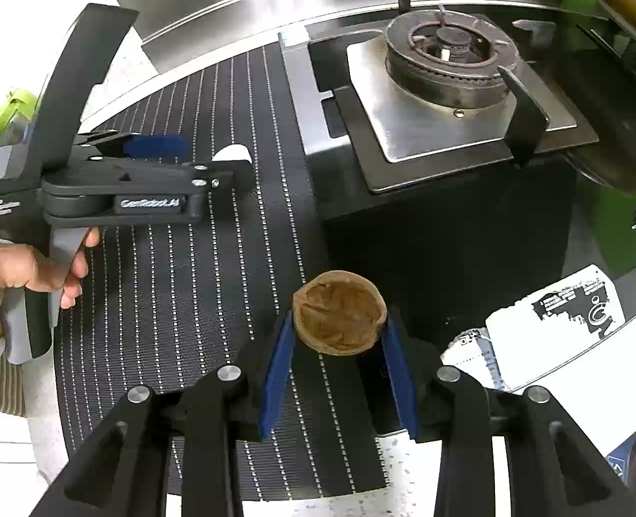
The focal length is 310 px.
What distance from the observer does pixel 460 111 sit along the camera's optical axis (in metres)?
0.20

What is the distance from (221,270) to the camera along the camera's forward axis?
0.21 meters

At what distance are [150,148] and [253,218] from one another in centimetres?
10.4

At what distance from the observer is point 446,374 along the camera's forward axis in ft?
0.25

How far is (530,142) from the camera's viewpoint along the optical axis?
6.16 inches

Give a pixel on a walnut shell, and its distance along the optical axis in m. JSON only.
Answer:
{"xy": [339, 319], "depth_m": 0.120}

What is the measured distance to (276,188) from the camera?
0.22 metres

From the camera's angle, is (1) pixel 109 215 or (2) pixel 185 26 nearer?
(1) pixel 109 215

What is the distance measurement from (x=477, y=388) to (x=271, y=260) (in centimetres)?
15.8

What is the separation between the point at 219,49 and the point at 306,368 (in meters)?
0.39

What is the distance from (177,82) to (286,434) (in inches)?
15.59

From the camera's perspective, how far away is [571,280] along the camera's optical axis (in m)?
0.15

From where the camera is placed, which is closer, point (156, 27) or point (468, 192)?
point (468, 192)

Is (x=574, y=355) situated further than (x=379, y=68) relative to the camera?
No

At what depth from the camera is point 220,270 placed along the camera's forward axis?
21.0 centimetres

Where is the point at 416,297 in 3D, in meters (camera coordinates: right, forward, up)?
(0.058, 0.174, -0.024)

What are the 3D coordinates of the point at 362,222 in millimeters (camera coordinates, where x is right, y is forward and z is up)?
(29, 197, 23)

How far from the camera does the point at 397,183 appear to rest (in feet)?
0.64
